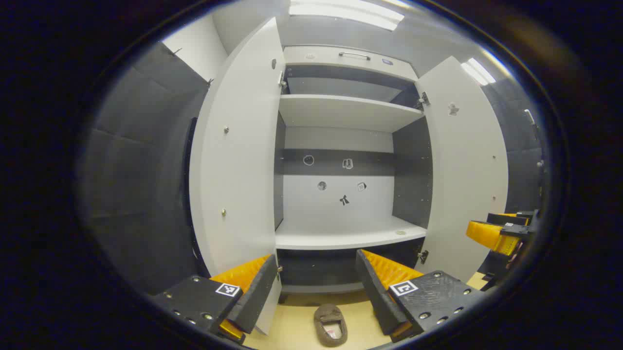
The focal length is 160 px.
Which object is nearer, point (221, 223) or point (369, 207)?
point (221, 223)

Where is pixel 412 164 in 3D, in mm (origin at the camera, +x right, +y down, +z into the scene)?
(369, -51, 485)

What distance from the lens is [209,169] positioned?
0.129m

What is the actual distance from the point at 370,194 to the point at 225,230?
55.8 cm

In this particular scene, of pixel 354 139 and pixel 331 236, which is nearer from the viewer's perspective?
pixel 331 236

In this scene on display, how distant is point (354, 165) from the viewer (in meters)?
0.597

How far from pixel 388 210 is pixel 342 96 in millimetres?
531

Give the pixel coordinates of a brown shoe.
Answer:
[331,324]

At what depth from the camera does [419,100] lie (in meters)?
0.380

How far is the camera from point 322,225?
1.743 ft

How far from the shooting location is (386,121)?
0.502 m

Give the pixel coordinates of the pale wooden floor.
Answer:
(291,326)

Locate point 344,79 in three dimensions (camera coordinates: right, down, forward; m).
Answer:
(0.127, -0.426, 0.482)

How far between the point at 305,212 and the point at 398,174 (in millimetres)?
415

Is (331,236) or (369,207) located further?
(369,207)

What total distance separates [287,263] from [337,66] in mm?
849

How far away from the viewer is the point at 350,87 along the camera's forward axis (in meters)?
0.529

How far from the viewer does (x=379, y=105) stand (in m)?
0.400

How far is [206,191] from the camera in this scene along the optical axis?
0.124 m

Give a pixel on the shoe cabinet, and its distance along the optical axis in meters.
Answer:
[345,112], 0.471 meters
